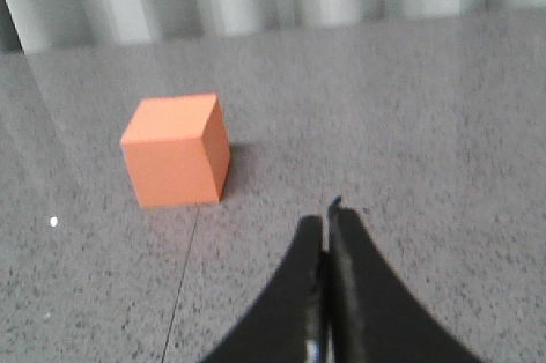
Input: How wide is the orange block near 178,149 from the gripper's point of view?
A: 14.0 cm
B: 8.5 cm
C: 22.9 cm
D: 37.6 cm
Output: B: 8.5 cm
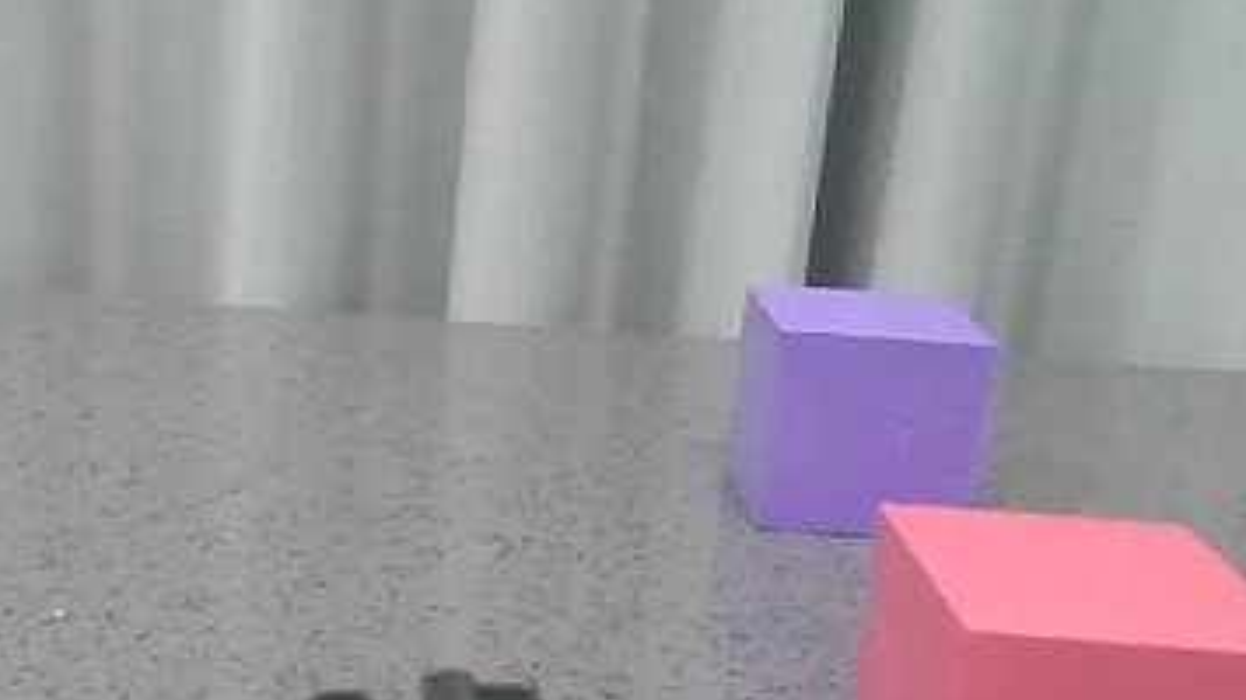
Input: How wide is the purple block near 859,404 from the gripper's point of view?
A: 3.9 cm
B: 2.0 cm
C: 7.6 cm
Output: C: 7.6 cm
